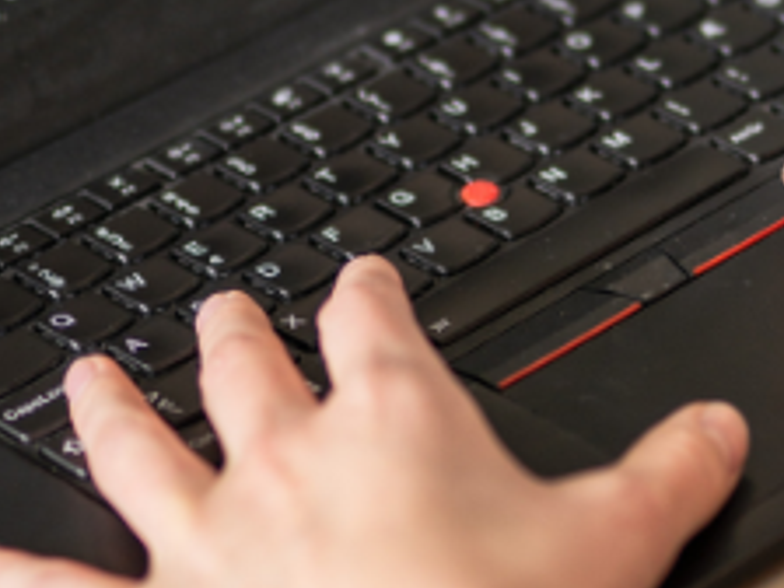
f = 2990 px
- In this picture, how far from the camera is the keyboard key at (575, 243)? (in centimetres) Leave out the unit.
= 70.0
